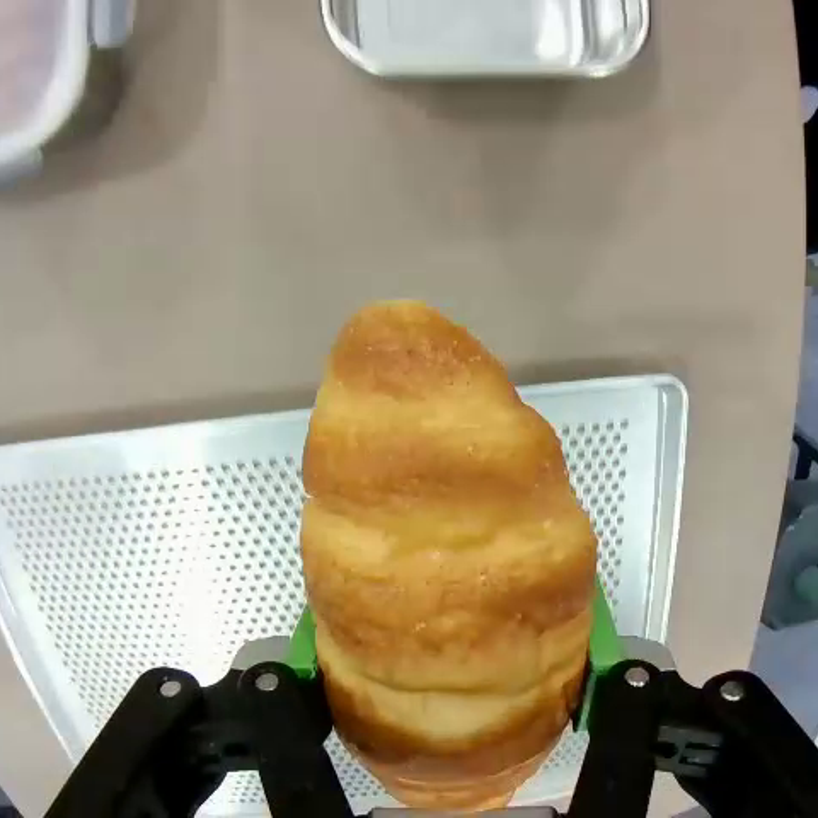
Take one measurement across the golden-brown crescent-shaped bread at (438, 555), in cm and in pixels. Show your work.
Actual size ≈ 5.0 cm
Edges: (302, 555), (593, 555)
Size in pixels = 593 - 302 = 291 px
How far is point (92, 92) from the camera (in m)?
0.223
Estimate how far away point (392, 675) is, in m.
0.094
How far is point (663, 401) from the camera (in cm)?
30.9
